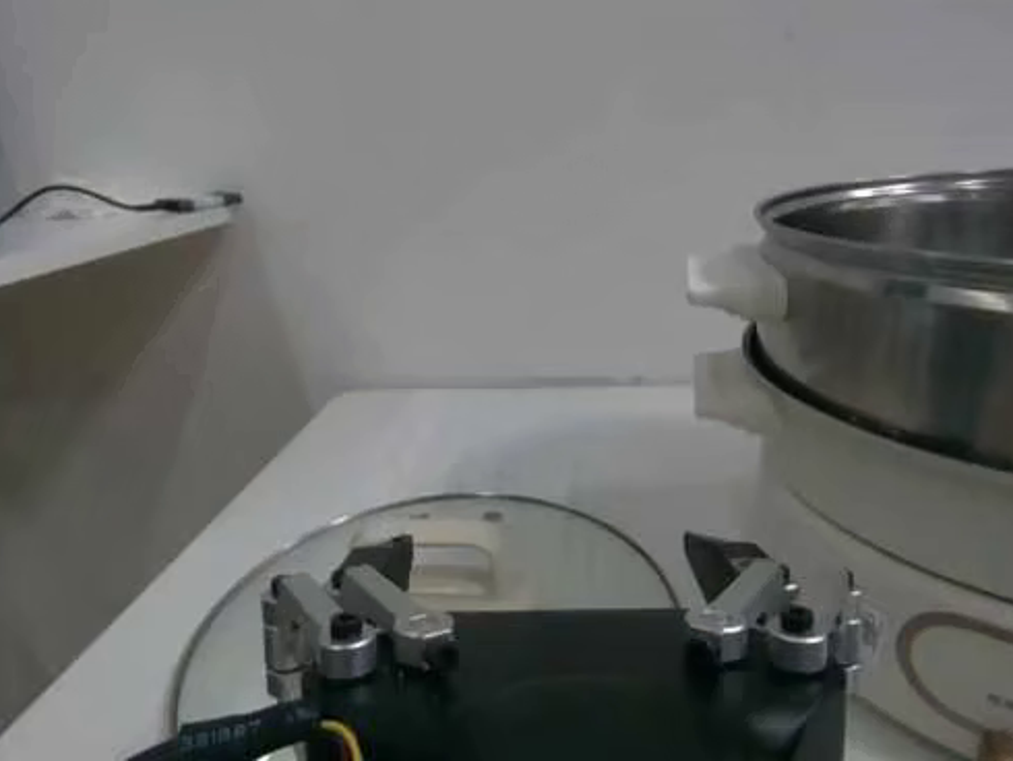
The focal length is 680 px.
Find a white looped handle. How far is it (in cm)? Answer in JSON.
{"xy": [737, 284], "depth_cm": 31.9}
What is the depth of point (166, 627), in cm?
41.5
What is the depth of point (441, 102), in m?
0.643
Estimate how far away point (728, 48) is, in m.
0.591
